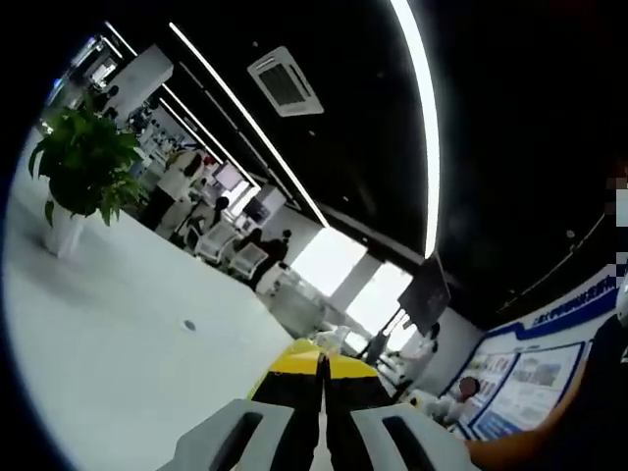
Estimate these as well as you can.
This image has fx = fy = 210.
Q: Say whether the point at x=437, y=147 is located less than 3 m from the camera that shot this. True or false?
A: True.
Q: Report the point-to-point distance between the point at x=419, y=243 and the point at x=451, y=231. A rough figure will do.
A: 1.1 m.
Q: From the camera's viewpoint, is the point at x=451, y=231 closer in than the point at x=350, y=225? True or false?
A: True.
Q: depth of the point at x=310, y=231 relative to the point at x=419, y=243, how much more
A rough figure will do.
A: 2.4 m.
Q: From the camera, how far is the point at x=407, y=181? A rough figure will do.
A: 2.6 m.
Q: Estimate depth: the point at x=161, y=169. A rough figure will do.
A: 1.9 m.
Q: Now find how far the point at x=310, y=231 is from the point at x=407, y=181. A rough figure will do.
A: 3.9 m.
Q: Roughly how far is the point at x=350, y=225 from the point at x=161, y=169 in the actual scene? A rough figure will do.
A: 4.2 m.
